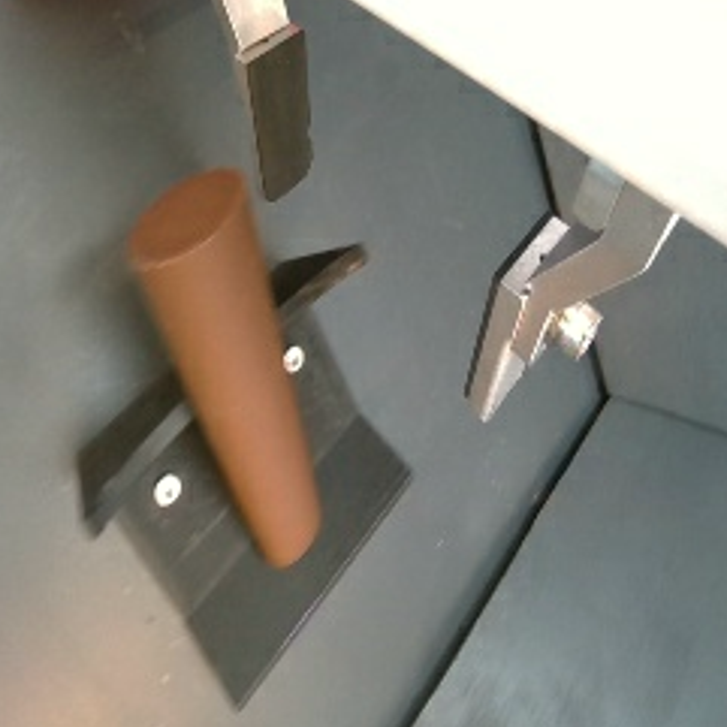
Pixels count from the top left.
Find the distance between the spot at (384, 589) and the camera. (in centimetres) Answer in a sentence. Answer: The spot at (384, 589) lies at roughly 29.4 centimetres from the camera.
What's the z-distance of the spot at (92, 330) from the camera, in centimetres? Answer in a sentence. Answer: Measured from the camera, the spot at (92, 330) is 19.9 centimetres away.
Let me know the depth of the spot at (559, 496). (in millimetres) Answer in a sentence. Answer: From where the picture was taken, the spot at (559, 496) is about 366 millimetres away.
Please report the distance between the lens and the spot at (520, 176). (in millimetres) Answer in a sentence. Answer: The depth of the spot at (520, 176) is 344 millimetres.
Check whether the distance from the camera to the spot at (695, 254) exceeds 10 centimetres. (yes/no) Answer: yes
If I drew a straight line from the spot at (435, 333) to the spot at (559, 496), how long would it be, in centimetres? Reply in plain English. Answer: Straight-line distance, the spot at (435, 333) to the spot at (559, 496): 15.1 centimetres.
